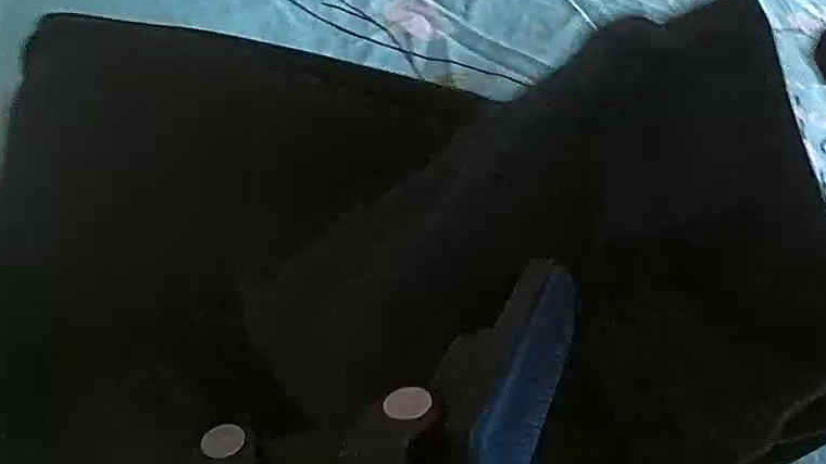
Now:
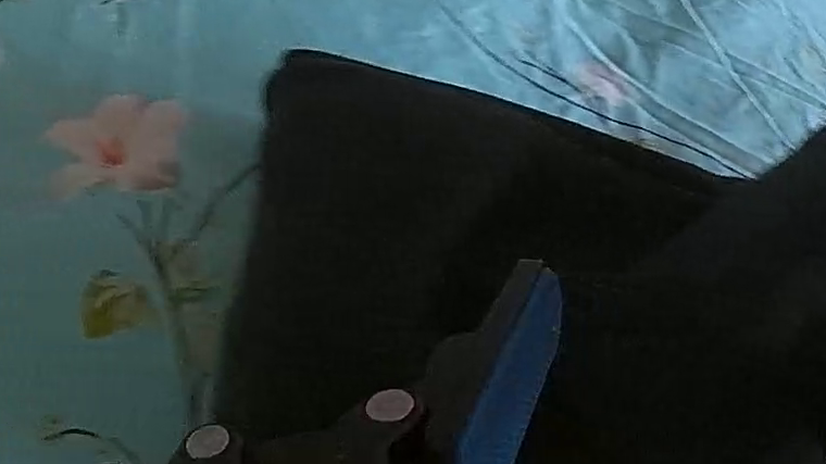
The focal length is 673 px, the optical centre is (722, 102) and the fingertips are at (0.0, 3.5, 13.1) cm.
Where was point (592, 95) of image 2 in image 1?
[400, 31]
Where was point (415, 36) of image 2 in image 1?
out of view
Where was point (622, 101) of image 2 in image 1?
[432, 35]
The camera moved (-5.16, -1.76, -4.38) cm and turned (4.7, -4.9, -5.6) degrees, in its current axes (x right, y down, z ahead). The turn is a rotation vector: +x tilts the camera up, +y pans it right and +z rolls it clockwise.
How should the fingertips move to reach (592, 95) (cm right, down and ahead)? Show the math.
In image 1: (400, 31)
Lens distortion: too large to triangulate
Depth: about 32.5 cm
Right of the camera = (x - centre x) * depth / focal length = (592 - 722) * 32.5 / 673 = -6.3 cm
Down from the camera = (y - centre y) * depth / focal length = (95 - 102) * 32.5 / 673 = -0.3 cm
From the fingertips = (right, down, depth) - fingertips = (-6.3, -0.3, 32.5) - (0.0, 3.5, 13.1) = (-6.3, -3.8, 19.4) cm
Would closing now pinch that exact spot? no
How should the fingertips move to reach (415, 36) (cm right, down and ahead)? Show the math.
In image 1: out of view, so can't triangulate
Depth: about 29.3 cm
Right of the camera: about -14.5 cm
Down from the camera: about -3.1 cm
From the fingertips = (right, down, depth) - fingertips = (-14.5, -3.1, 29.3) - (0.0, 3.5, 13.1) = (-14.5, -6.6, 16.2) cm
Would closing now pinch that exact spot? no
